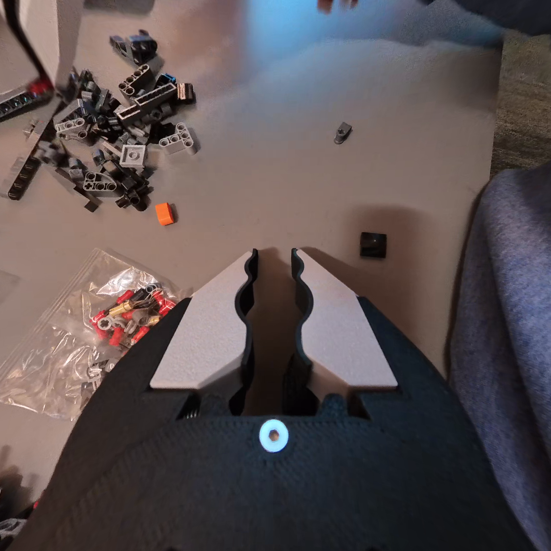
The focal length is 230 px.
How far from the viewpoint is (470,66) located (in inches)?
7.70

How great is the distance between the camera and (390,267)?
155 mm

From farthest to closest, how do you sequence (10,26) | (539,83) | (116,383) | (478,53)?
(539,83) → (478,53) → (10,26) → (116,383)

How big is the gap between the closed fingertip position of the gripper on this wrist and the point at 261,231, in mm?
21

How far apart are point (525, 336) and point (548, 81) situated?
193.9cm

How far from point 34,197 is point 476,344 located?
30.5 cm

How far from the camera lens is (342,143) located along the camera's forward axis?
17.8 cm

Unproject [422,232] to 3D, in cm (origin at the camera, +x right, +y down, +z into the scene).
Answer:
(10.3, -3.0, 16.1)

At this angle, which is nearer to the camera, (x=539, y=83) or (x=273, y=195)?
(x=273, y=195)

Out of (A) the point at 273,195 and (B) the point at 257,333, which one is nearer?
(B) the point at 257,333

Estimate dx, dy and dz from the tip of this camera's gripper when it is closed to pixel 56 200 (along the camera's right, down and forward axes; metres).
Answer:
(-0.158, -0.039, 0.015)

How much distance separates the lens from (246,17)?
0.680ft

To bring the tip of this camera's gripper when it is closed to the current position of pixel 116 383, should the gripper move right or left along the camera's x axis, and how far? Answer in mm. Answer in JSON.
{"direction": "left", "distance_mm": 44}

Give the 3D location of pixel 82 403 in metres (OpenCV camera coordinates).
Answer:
(-0.106, 0.071, 0.127)

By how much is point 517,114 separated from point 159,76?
1688 millimetres

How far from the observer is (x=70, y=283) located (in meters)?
0.152

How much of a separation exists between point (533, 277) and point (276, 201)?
5.77 inches

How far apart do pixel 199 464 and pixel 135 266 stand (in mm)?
144

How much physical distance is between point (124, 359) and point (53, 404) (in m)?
0.110

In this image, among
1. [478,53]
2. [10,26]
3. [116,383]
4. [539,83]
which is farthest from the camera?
[539,83]

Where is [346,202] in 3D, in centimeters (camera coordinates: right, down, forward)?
(5.1, -5.3, 16.7)

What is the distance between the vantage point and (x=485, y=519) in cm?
4.1

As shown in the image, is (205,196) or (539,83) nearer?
(205,196)

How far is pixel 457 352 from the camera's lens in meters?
0.137

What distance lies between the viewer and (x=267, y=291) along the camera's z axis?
15.2cm

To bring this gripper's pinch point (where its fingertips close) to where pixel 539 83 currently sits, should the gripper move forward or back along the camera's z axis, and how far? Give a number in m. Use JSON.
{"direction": "forward", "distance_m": 1.015}

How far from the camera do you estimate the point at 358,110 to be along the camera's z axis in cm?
18.5
